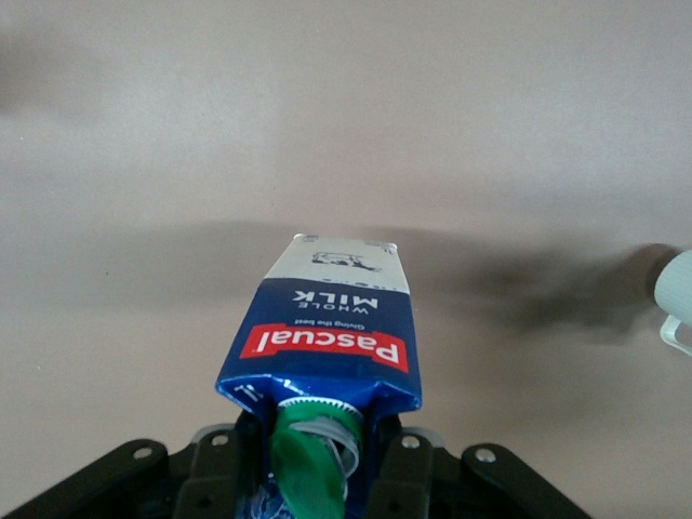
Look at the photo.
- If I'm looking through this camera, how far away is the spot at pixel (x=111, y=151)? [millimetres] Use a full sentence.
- The distance from the camera to the spot at pixel (x=111, y=151) is 436 millimetres.
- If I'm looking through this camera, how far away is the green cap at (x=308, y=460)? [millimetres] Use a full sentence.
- The distance from the camera to the green cap at (x=308, y=460) is 118 millimetres.
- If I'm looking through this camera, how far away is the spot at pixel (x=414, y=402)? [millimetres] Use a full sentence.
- The distance from the camera to the spot at pixel (x=414, y=402) is 126 millimetres.
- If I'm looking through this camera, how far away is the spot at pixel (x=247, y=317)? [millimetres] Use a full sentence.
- The distance from the camera to the spot at pixel (x=247, y=317) is 158 millimetres.
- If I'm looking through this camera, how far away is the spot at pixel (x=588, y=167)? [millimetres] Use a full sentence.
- The distance from the camera to the spot at pixel (x=588, y=167) is 440 millimetres.
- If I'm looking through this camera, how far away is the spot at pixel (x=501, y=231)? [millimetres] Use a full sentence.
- The distance from the camera to the spot at pixel (x=501, y=231) is 457 millimetres.
